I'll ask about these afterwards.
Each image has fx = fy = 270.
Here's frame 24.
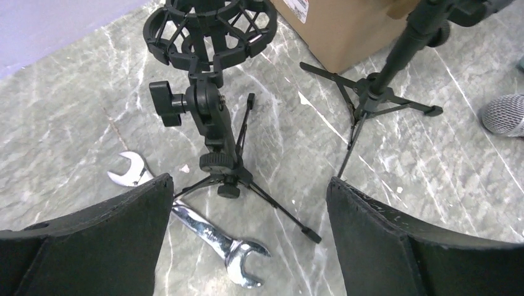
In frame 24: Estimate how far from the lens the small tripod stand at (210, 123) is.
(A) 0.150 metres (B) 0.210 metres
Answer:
A
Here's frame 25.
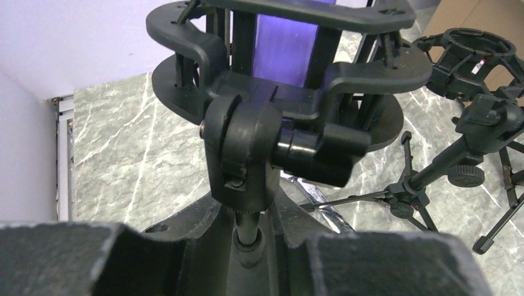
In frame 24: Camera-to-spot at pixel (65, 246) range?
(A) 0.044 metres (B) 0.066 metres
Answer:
B
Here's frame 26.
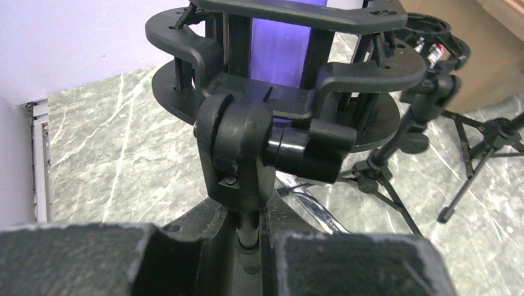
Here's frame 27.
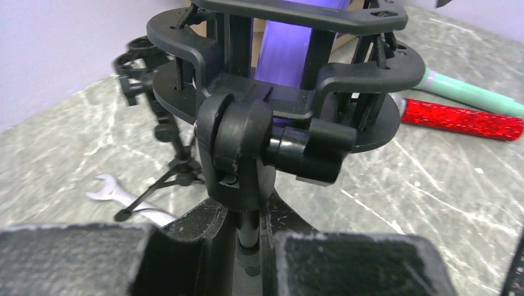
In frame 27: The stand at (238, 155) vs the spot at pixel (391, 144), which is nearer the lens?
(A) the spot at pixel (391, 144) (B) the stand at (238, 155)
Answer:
B
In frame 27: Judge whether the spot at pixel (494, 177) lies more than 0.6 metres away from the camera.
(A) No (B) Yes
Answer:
A
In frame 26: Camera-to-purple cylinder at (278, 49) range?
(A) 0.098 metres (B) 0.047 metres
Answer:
A
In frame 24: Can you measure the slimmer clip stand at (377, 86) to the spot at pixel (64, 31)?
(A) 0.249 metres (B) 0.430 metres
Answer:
B
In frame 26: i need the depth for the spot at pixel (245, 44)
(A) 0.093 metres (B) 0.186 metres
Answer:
A
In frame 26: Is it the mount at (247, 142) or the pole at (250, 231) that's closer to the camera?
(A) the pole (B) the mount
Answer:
B
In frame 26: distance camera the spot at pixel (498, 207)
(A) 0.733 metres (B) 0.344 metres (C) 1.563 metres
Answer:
B
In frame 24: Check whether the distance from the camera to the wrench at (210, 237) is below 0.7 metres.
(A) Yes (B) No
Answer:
A
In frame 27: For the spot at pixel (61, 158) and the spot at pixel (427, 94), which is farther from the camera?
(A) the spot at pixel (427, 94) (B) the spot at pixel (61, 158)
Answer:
A
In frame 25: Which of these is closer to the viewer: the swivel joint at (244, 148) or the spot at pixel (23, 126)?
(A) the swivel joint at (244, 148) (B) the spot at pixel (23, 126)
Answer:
A
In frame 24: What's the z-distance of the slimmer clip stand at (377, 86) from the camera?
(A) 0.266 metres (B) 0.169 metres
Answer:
A
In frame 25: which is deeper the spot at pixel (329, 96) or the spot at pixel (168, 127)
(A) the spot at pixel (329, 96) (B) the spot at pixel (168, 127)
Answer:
B
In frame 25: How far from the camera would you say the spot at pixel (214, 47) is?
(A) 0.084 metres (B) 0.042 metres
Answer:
A
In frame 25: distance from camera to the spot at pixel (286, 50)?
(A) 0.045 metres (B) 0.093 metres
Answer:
B
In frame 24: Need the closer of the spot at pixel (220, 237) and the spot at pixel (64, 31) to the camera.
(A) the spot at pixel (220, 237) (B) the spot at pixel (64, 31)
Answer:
A
